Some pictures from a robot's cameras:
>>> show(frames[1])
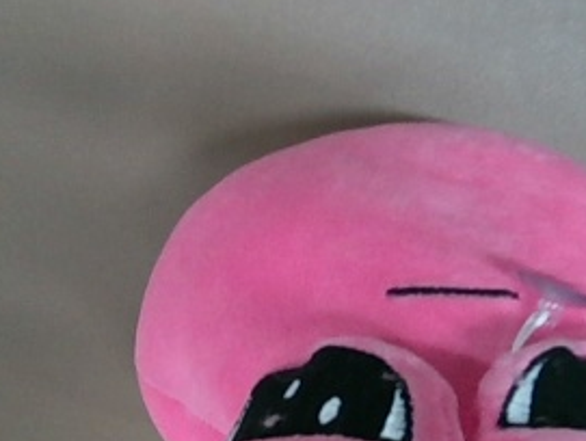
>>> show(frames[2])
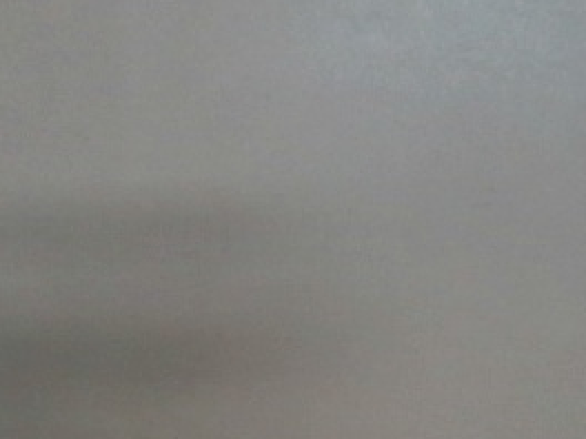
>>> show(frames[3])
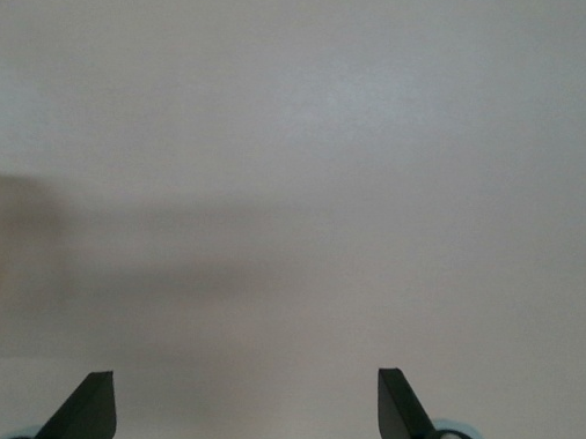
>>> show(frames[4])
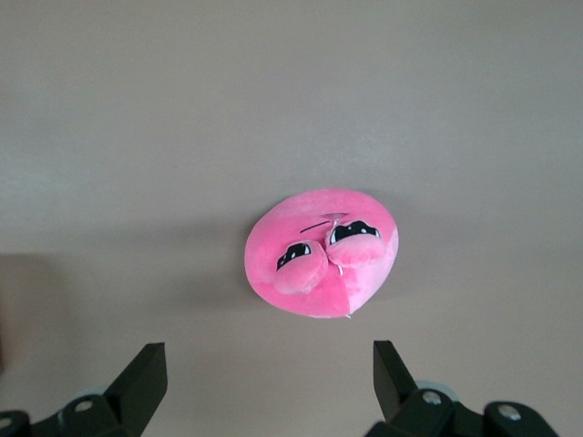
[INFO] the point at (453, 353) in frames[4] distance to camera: 50.7 cm
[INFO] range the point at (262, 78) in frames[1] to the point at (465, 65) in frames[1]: 7.5 cm
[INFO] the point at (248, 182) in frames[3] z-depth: 57.5 cm
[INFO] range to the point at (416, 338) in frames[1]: 21.3 cm
